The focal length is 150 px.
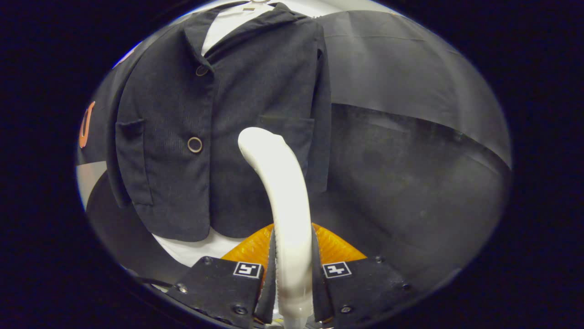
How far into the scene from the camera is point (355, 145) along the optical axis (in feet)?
1.273

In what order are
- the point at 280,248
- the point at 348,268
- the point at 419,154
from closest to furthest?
the point at 348,268 < the point at 280,248 < the point at 419,154

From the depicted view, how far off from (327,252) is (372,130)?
1.185ft

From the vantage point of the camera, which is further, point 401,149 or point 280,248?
point 401,149

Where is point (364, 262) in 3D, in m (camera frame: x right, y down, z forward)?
(0.040, 0.064, 0.060)

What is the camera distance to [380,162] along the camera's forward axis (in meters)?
0.347

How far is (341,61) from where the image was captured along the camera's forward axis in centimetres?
33.1

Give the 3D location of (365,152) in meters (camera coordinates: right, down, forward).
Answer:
(0.191, -0.043, 0.373)

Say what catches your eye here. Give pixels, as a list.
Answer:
- dark corduroy jacket [219,128]
- white garment [191,249]
- garment steamer [285,196]

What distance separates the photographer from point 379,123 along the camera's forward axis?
0.321 m

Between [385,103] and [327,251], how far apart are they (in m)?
0.381

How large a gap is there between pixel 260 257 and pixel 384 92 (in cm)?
43.2

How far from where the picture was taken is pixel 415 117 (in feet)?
0.790

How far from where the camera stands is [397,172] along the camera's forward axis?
31.7 cm

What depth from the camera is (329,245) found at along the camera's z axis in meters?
0.094

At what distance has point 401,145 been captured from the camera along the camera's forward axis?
0.298 meters
